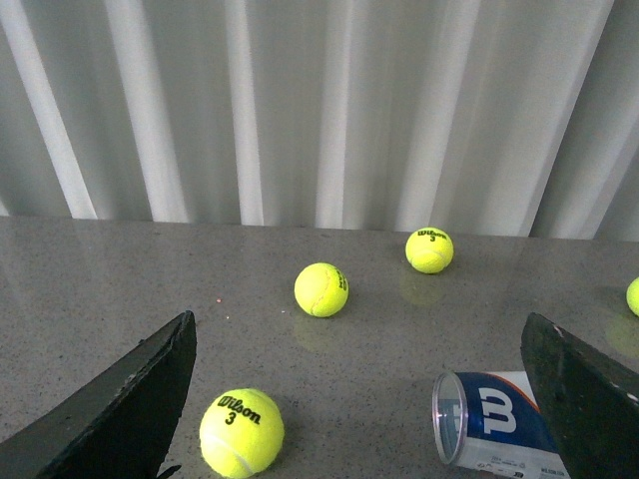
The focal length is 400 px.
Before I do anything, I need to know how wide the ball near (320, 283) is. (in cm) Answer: 6.5 cm
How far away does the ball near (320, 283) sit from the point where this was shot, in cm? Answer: 48.1 cm
